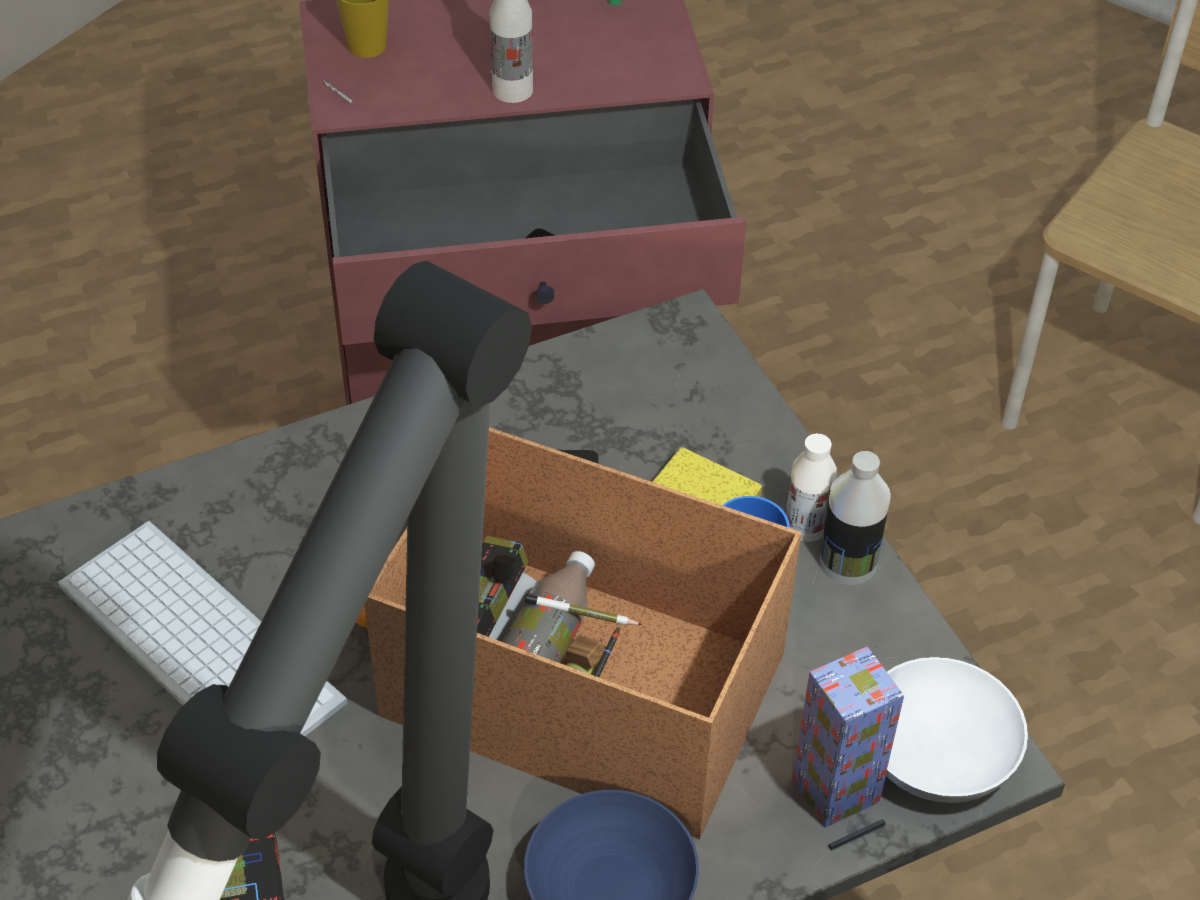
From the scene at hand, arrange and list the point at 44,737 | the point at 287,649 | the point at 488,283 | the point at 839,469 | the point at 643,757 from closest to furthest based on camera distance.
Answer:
1. the point at 287,649
2. the point at 643,757
3. the point at 44,737
4. the point at 488,283
5. the point at 839,469

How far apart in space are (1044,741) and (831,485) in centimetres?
106.4

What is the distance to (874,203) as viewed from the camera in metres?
3.951

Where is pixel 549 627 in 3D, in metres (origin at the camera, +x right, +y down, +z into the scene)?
(-0.054, 0.191, 2.069)

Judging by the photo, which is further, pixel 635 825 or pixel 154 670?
pixel 154 670

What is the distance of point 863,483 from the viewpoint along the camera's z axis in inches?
84.33

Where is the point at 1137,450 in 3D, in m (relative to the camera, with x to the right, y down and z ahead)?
(0.981, 0.001, 3.511)

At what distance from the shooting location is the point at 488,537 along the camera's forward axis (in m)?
2.163

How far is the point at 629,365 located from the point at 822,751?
689 mm

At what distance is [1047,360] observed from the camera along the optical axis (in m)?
3.659

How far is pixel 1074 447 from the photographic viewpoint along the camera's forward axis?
3514 millimetres

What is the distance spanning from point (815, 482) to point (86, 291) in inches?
79.07

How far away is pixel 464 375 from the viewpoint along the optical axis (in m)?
1.420

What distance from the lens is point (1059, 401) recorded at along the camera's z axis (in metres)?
3.589

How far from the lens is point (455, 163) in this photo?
2.908m

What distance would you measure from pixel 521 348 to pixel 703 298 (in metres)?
1.116

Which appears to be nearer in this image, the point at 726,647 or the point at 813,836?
the point at 813,836
